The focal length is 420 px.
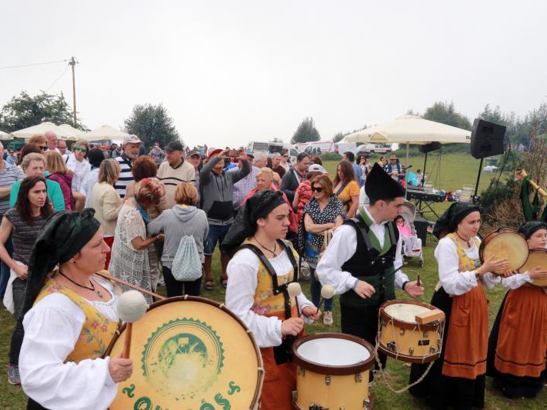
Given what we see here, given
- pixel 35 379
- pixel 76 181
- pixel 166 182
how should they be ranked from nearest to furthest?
1. pixel 35 379
2. pixel 166 182
3. pixel 76 181

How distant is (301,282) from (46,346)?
5.66m

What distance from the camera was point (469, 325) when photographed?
357 cm

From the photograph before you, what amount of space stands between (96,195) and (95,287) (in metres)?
3.20

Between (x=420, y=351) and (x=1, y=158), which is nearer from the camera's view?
(x=420, y=351)

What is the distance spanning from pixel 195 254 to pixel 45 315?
2.88 metres

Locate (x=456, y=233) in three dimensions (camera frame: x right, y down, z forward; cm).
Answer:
(158, 25, 365)

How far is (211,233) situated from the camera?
21.4 feet

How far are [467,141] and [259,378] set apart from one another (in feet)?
35.4

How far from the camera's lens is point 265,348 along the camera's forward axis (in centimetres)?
259

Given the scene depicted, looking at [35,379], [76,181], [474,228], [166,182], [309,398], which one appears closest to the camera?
[35,379]

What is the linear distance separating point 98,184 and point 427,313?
4041 millimetres

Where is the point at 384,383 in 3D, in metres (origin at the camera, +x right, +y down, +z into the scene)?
(1.14, 1.83, 4.34)

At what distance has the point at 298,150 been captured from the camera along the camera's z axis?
45.8 meters

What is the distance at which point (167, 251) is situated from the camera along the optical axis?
4662mm

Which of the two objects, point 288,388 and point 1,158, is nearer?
point 288,388

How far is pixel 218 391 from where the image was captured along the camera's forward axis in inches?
74.9

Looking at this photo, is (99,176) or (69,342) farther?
(99,176)

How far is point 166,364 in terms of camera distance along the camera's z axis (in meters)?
1.90

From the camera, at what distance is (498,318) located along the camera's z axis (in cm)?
440

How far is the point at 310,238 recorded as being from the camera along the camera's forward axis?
5536mm

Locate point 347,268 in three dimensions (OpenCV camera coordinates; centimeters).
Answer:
(60, 52, 343)

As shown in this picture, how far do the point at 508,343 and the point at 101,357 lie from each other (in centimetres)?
383
